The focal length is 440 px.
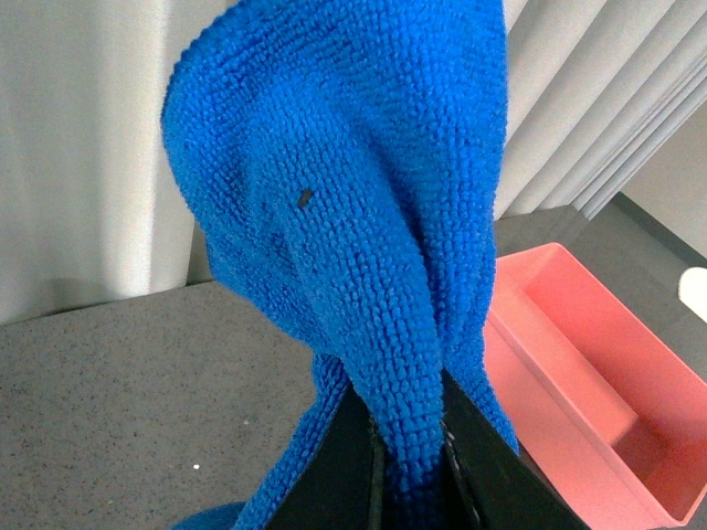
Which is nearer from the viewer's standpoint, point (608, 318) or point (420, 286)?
point (420, 286)

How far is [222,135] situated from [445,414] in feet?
0.236

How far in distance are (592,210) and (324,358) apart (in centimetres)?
118.7

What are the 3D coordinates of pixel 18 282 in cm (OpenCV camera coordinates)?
(-31.8, 1.0, 41.5)

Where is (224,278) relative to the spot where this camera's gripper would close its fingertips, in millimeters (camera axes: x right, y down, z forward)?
(-43, -19, 14)

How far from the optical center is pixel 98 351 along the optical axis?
444mm

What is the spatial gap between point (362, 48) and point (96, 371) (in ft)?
1.476

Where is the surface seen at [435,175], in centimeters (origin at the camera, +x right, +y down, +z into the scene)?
(1.5, -1.8, 8.2)

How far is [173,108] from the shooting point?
3.75 inches

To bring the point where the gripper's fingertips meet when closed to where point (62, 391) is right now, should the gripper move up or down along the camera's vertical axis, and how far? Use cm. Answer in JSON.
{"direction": "down", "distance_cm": 9.0}

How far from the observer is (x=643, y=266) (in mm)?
1006

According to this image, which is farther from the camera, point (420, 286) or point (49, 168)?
point (49, 168)

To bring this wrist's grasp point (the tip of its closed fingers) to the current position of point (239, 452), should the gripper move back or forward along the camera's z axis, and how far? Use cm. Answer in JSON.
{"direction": "forward", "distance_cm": 31.6}

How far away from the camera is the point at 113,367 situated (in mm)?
438

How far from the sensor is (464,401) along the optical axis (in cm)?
7.4

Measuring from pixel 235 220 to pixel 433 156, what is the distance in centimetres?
4.5

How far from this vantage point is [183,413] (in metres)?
0.427

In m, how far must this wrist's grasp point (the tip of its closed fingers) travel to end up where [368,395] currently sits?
0.030

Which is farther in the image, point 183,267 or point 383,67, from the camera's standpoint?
point 183,267

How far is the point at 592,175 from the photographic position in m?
0.987

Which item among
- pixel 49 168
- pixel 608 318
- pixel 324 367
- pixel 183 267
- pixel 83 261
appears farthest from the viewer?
pixel 608 318

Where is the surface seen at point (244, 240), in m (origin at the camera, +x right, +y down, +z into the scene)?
(-0.024, -0.007, 0.099)

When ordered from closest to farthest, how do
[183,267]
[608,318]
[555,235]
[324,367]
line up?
1. [324,367]
2. [183,267]
3. [608,318]
4. [555,235]

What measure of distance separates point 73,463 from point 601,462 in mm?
487

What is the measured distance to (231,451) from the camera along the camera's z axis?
41.5cm

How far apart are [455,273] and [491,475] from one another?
0.116ft

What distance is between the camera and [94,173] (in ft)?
1.286
